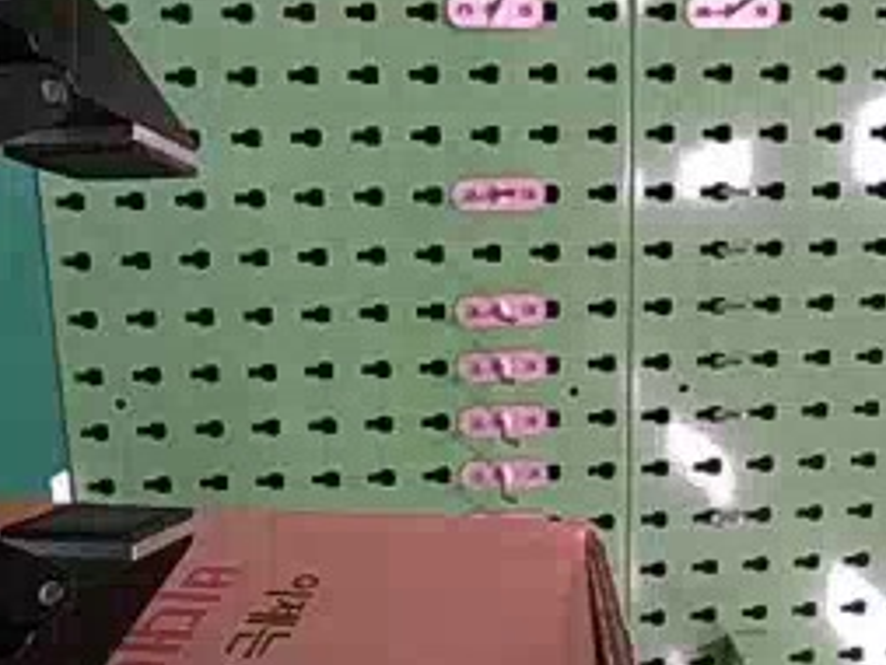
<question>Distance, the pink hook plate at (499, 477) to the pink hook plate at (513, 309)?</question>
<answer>About 6.1 inches, straight-line.</answer>
